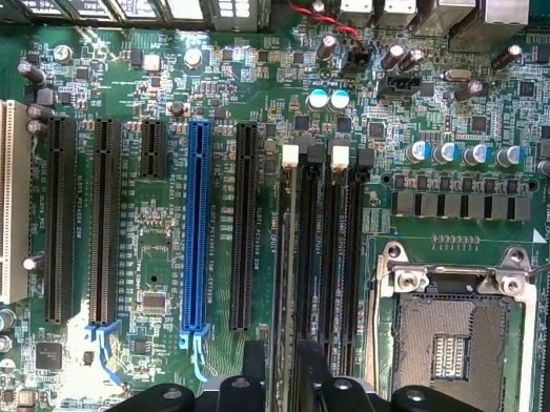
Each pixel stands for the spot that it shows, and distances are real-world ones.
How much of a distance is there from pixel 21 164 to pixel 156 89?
0.067m

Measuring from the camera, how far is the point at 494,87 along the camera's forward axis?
0.635 feet

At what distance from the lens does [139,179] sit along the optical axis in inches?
7.28

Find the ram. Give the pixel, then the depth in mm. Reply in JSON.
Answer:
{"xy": [285, 286], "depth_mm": 185}

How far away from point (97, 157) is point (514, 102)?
0.187 meters

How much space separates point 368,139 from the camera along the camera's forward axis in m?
0.190

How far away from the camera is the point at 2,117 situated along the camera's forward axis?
0.168 m

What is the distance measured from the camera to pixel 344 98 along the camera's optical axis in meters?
0.182

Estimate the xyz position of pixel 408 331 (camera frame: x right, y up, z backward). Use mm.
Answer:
(60, -57, -187)

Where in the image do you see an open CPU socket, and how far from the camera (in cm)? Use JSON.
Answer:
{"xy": [453, 340], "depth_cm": 18.8}

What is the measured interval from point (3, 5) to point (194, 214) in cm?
11.8

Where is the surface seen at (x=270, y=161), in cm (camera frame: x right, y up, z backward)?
(-0.2, 2.0, -18.7)

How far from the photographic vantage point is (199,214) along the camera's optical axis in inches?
6.97

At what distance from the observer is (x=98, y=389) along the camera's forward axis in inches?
7.12

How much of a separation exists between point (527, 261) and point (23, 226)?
0.227m

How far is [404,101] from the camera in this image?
0.192m
